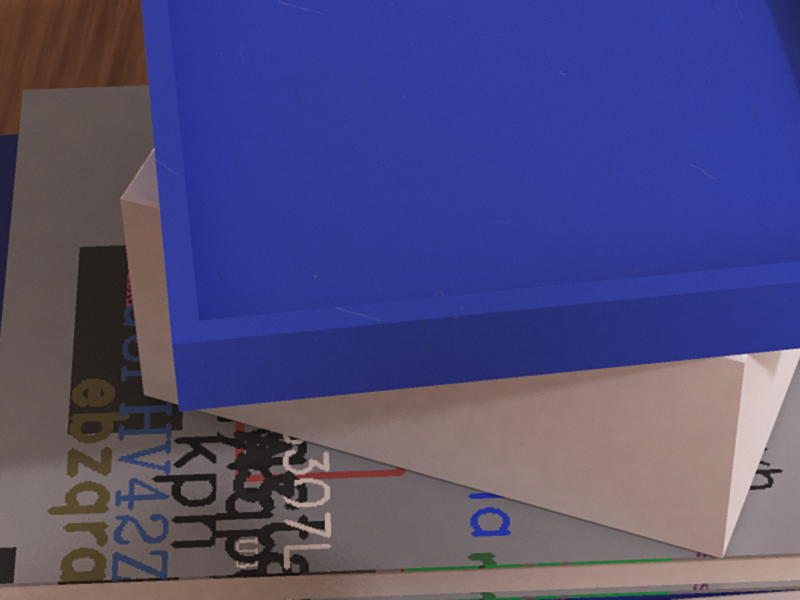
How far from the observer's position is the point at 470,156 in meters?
0.51

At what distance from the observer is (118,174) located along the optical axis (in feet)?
1.94

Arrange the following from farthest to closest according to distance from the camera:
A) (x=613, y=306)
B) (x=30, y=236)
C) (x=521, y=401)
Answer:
(x=30, y=236)
(x=521, y=401)
(x=613, y=306)

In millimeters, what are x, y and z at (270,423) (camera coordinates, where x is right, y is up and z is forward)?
(-26, -25, 534)

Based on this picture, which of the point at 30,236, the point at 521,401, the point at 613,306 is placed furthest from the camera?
the point at 30,236

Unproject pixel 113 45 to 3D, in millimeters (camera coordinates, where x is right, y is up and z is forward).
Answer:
(-75, 67, 701)

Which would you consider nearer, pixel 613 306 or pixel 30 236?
pixel 613 306

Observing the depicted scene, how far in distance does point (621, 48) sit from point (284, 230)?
0.269ft

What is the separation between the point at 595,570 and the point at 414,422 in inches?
1.77

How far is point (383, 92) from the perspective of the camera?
51.8 cm

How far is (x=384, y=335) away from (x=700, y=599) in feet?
0.34

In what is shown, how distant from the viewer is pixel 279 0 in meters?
0.54

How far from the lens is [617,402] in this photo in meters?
0.49

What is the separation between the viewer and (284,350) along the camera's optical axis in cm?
45.7

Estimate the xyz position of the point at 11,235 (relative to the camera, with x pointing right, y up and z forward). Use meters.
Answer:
(-0.084, 0.014, 0.577)

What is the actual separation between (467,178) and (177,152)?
0.180ft

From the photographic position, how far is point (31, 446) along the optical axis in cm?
53.4

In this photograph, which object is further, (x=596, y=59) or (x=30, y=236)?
(x=30, y=236)

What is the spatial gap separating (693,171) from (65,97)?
170mm

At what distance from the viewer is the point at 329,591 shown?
0.52m

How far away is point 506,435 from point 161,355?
73mm

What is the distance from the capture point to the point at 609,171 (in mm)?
501

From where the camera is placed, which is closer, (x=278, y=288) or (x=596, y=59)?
(x=278, y=288)
